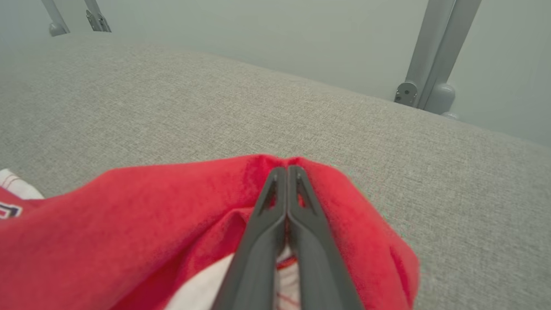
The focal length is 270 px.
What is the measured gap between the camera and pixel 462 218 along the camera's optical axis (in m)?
0.15

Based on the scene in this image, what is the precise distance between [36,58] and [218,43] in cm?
41.1

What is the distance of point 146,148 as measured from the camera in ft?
0.65

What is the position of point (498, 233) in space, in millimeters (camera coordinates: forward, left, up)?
(142, -119, -42)

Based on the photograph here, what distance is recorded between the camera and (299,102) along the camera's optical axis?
0.788ft

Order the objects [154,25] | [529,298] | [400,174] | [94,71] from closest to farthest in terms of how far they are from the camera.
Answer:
[529,298] → [400,174] → [94,71] → [154,25]

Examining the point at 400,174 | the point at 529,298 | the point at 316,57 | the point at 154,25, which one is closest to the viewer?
the point at 529,298

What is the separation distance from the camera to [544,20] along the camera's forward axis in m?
0.35

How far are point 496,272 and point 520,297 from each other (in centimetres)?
1.3

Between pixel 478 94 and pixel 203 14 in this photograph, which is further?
pixel 203 14

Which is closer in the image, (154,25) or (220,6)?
(220,6)

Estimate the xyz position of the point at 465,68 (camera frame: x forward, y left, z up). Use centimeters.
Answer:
(43.9, -31.2, 14.2)

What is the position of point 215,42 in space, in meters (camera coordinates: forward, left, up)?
(0.691, 0.153, 0.286)

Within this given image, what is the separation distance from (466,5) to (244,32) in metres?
0.43

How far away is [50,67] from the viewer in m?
0.32

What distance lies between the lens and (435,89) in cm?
47.9

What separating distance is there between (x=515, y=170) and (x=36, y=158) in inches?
13.21

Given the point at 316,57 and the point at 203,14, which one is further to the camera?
the point at 203,14

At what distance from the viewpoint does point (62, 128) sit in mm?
222

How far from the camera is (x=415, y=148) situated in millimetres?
193

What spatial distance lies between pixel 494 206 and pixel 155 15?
860 mm

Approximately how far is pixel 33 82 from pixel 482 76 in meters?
0.62

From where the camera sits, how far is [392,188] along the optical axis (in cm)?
16.5
